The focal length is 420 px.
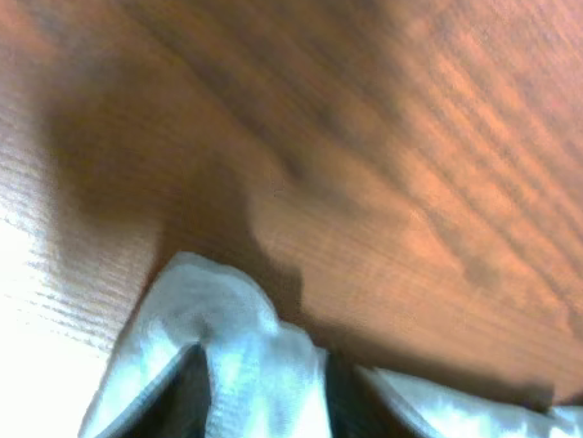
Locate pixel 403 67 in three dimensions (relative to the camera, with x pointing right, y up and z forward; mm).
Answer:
(37, 50, 139)

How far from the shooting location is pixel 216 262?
128 mm

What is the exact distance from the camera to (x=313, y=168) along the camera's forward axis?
0.439ft

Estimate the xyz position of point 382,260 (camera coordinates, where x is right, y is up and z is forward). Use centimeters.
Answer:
(3.3, -1.5, 15.5)

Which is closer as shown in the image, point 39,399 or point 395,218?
point 39,399

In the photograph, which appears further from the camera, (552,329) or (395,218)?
(552,329)

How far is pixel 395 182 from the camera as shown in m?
0.15

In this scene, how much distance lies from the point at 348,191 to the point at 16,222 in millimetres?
98

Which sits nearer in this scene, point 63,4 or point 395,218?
point 63,4

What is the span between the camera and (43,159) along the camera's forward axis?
101mm

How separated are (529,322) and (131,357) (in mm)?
177

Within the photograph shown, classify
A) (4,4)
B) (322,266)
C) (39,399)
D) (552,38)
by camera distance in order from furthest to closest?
1. (552,38)
2. (322,266)
3. (39,399)
4. (4,4)

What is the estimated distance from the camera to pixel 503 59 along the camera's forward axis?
15.6 cm

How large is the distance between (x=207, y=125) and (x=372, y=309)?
0.298 ft

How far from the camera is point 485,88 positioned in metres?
0.16

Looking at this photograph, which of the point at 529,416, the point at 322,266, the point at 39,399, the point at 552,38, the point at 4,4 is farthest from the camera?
the point at 529,416

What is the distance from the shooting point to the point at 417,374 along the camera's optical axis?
0.18m

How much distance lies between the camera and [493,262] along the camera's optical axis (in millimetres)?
180

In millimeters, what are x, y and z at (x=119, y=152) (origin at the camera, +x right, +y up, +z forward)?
(-46, 18, 108)

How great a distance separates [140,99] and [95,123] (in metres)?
0.01

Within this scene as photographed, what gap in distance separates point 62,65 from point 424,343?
0.16m

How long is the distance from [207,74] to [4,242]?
0.226 ft

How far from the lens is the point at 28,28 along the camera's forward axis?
0.09 m
